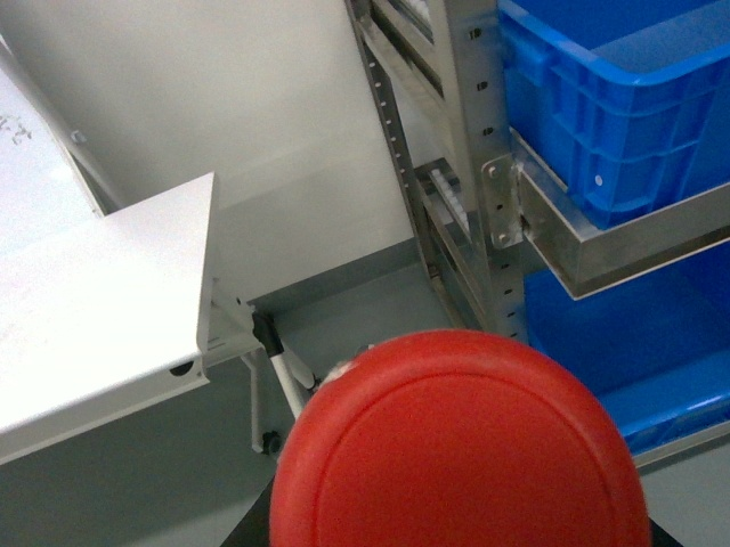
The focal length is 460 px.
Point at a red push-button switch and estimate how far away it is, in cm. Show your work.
Location: (456, 450)
Edges: (289, 438), (622, 438)
Size in pixels = 622 − 289 = 333 px
Actual size ≈ 5.3 cm
Depth = focal length × actual size / size in pixels = 460 × 5.3 / 333 = 7.3 cm
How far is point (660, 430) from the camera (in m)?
0.715
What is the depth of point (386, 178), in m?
1.334
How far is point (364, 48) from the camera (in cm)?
94.6
